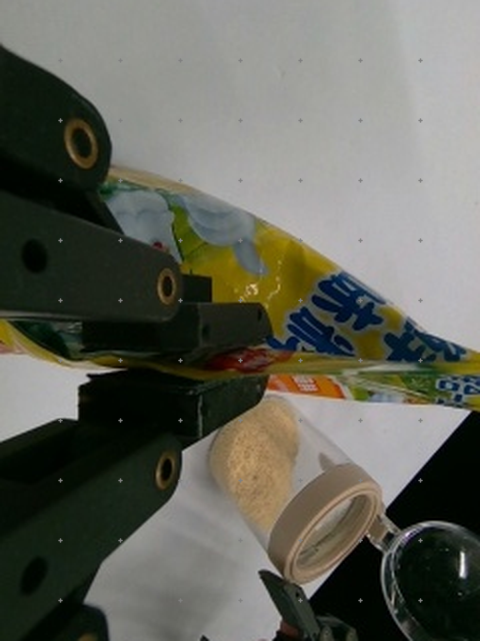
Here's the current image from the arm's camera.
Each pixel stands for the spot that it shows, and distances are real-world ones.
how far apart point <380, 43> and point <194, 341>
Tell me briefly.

As the crow flies, point <380, 43> to point <194, 341> is 23.9cm.

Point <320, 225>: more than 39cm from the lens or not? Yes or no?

no

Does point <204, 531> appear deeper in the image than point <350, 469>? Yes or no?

yes

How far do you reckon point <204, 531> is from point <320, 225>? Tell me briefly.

As the crow flies, point <204, 531> to point <320, 225> is 25.8cm.

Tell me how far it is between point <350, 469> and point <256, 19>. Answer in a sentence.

The vector from point <350, 469> to point <256, 19> has a length of 24.4cm.

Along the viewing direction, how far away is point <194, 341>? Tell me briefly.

Along the camera's viewing axis, point <194, 341> is 8.1cm out.

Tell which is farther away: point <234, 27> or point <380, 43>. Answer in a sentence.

Ranking point <234, 27> and point <380, 43> by depth, the farther comes out as point <380, 43>.

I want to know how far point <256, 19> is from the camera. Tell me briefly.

In camera coordinates, point <256, 19> has a depth of 19.3cm.

